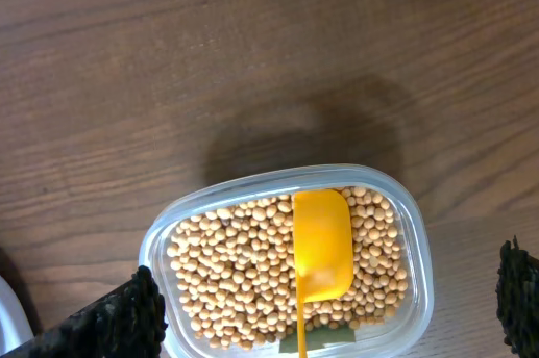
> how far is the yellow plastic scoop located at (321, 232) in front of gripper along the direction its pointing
Something like 8.2 centimetres.
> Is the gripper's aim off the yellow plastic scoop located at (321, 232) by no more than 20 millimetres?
No
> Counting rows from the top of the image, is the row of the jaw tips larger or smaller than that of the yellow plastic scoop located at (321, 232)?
The row number is larger for the jaw tips.
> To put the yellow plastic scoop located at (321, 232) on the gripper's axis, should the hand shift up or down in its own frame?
The gripper should go down.
